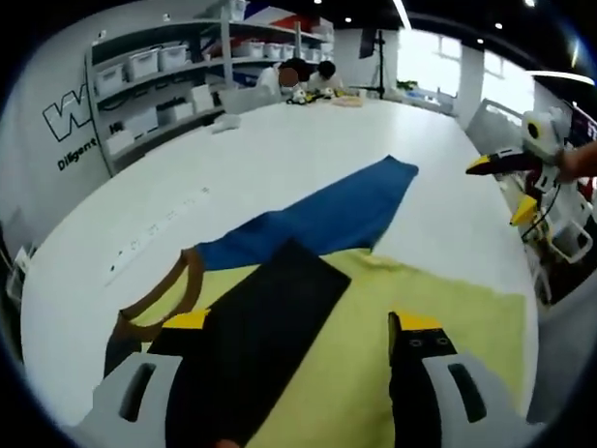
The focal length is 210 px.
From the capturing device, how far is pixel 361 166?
15.75 inches

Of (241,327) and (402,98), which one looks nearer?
(241,327)

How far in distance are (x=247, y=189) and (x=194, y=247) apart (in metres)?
0.153

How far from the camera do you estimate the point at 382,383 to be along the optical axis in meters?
0.119

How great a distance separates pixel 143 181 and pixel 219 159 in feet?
0.789

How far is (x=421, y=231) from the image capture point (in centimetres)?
24.8

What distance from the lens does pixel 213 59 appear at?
174.3cm

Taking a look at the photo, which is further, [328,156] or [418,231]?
[328,156]

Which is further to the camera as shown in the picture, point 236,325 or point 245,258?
point 245,258

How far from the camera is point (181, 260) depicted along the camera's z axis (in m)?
0.226

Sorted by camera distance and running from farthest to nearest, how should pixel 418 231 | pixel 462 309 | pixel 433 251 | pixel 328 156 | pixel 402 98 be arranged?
pixel 402 98
pixel 328 156
pixel 418 231
pixel 433 251
pixel 462 309

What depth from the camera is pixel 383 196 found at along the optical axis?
1.015ft

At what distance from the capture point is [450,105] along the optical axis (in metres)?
3.442

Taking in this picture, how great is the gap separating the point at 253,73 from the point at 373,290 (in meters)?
3.604

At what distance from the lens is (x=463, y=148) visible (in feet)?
1.751

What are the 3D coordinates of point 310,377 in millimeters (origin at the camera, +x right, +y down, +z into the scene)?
(8, 124, 132)

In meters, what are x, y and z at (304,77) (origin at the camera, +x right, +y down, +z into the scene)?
(0.039, -1.219, 1.406)

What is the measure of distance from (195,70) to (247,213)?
2764 millimetres

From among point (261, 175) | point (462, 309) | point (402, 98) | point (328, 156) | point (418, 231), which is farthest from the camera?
point (402, 98)

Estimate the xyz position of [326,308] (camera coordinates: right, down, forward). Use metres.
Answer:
(0.026, 0.078, 0.179)

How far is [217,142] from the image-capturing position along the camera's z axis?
0.611m

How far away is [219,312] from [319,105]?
116.7 centimetres

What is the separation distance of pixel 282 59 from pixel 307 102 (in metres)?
2.130
